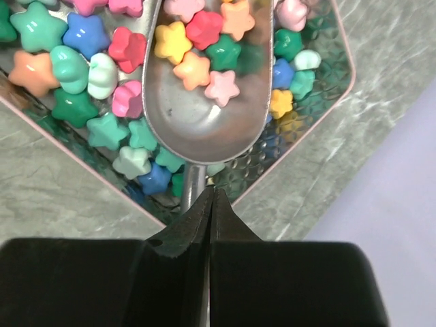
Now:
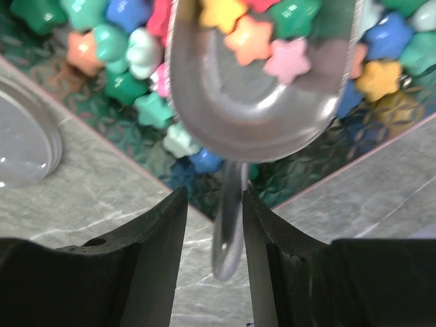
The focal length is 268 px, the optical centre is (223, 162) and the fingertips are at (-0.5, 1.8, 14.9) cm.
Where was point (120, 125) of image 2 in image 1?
[73, 145]
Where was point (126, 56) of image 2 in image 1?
[89, 75]
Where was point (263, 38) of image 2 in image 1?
[205, 69]
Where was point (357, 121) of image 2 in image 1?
[271, 133]
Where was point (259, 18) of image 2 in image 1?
[200, 54]
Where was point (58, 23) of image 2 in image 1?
[7, 40]
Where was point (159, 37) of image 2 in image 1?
[118, 62]
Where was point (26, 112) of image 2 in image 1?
out of view
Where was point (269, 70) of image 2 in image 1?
[209, 94]
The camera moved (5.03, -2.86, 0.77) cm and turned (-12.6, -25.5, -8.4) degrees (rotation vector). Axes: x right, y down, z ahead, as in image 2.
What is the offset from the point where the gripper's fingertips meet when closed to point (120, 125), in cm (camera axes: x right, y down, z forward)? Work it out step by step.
Match in image 1: (73, 145)
Lens distortion: small
With the camera's turn undone = (73, 145) rotated by (12.6, 25.5, 8.4) degrees = (210, 77)
Shift in x = 210 - 120 = 90 px
Pixels from centre = 210 - 223 = -13 px
Depth = (focal length * move right - pixels from centre * move ahead) / shift = (268 * 5.03 - (-13) * 0.77) / 90 = (1348.04 - (-10.01)) / 90 = 1358.05 / 90 = 15.1 cm
Right of the camera = (x - centre x) * depth / focal length = (120 - 223) * 15.1 / 268 = -5.8 cm
Down from the camera = (y - centre y) * depth / focal length = (125 - 162) * 15.1 / 268 = -2.1 cm
Offset = (right, down, depth) - fingertips = (-5.8, -2.1, 15.1) - (-0.5, 1.8, 14.9) = (-5.3, -3.9, 0.2) cm
Would the fingertips close on that exact spot? no
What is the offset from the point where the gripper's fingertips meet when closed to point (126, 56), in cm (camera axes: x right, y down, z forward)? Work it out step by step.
Match in image 1: (89, 75)
Lens distortion: small
With the camera's turn undone = (89, 75) rotated by (12.6, 25.5, 8.4) degrees = (230, 6)
Shift in x = 230 - 126 = 104 px
Pixels from centre = 230 - 223 = 7 px
Depth = (focal length * move right - pixels from centre * move ahead) / shift = (268 * 5.03 - 7 * 0.77) / 104 = (1348.04 - 5.39) / 104 = 1342.65 / 104 = 12.9 cm
Right of the camera = (x - centre x) * depth / focal length = (126 - 223) * 12.9 / 268 = -4.7 cm
Down from the camera = (y - centre y) * depth / focal length = (56 - 162) * 12.9 / 268 = -5.1 cm
Offset = (right, down, depth) - fingertips = (-4.7, -5.1, 12.9) - (-0.5, 1.8, 14.9) = (-4.2, -6.9, -2.0) cm
Would the fingertips close on that exact spot? no
